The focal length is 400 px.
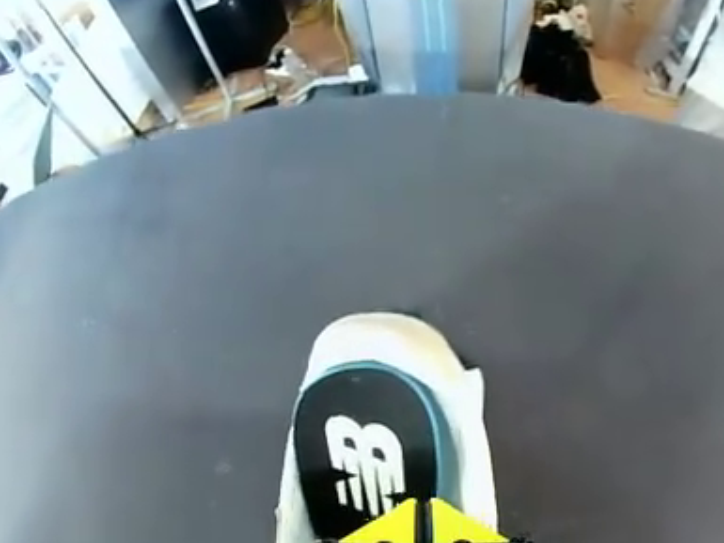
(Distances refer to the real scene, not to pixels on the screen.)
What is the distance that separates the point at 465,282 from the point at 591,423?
0.126 meters

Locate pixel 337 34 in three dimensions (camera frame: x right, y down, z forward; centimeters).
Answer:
(-18.1, -129.5, 188.7)

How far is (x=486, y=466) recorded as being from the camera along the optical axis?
137 mm

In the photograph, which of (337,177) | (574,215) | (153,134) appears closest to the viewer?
(574,215)

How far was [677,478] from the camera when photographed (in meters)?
0.169

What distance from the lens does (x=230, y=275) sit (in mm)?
309

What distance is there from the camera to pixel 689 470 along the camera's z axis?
16.9 centimetres

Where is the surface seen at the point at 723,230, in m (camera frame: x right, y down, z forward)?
(0.309, -0.057, 0.243)

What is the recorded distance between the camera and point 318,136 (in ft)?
1.197

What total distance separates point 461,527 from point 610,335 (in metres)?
0.204

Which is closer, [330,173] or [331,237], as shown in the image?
[331,237]

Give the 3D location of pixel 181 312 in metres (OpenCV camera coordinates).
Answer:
(-0.150, 0.028, 0.305)

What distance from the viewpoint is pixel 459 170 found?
313 mm

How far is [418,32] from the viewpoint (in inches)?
22.07

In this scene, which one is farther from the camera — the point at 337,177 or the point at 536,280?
the point at 337,177

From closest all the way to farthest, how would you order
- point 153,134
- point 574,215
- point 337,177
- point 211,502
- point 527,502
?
1. point 527,502
2. point 211,502
3. point 574,215
4. point 337,177
5. point 153,134

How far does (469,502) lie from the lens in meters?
0.132

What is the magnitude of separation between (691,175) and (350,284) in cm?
33.0

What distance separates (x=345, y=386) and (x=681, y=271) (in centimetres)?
27.1

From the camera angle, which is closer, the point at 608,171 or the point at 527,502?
the point at 527,502

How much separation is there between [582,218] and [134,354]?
14.99 inches

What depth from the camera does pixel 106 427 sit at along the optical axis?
0.901ft

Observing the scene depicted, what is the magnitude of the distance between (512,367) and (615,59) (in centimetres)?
205.4
